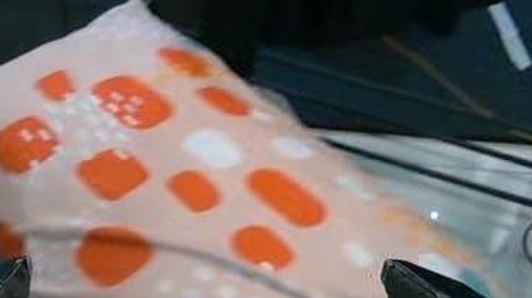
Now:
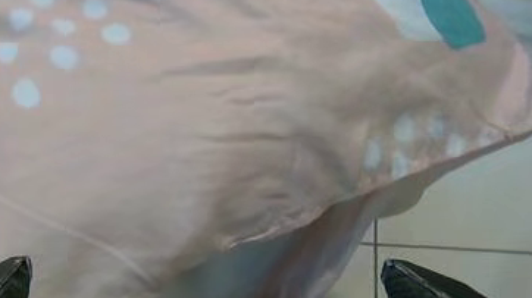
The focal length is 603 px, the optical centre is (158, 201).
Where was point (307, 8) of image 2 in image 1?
out of view
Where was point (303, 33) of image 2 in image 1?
out of view
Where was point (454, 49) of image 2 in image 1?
out of view
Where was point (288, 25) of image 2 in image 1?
out of view
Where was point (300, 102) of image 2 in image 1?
out of view
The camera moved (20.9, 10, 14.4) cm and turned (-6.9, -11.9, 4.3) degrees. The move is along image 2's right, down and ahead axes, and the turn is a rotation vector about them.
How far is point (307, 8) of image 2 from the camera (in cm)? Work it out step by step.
Same point in image 1: out of view, so can't triangulate
Depth by eye ≈ 27.3 cm
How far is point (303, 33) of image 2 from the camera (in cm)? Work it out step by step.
Same point in image 1: out of view, so can't triangulate
Depth by eye ≈ 26.7 cm
